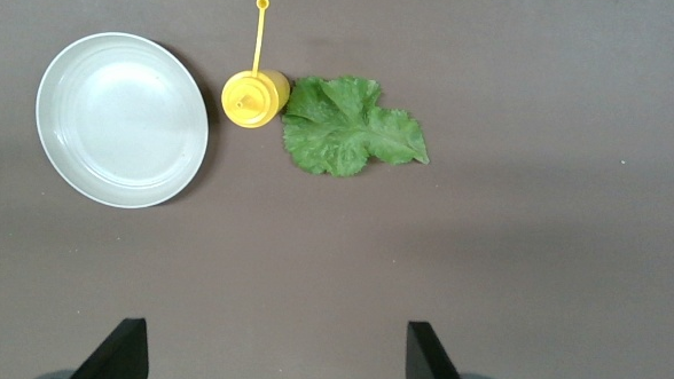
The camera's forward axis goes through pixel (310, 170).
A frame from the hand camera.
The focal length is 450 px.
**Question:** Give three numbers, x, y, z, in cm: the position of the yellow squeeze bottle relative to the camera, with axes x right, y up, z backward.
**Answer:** (-4.4, 6.1, -35.5)

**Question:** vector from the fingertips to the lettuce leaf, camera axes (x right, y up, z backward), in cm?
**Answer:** (4.0, 10.7, -33.4)

